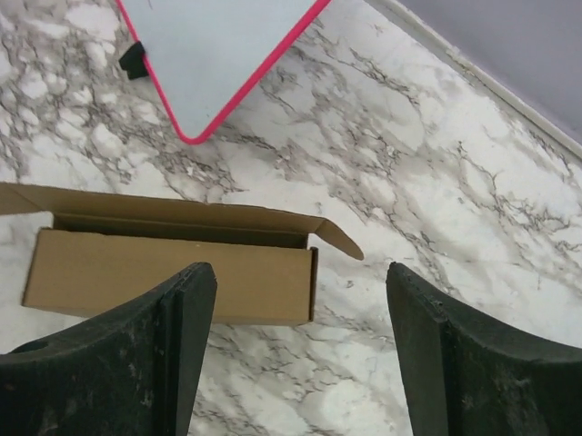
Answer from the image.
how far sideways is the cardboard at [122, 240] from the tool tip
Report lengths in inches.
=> 4.6 inches to the left, approximately.
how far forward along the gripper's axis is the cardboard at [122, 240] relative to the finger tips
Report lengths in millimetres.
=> 71 millimetres or so.
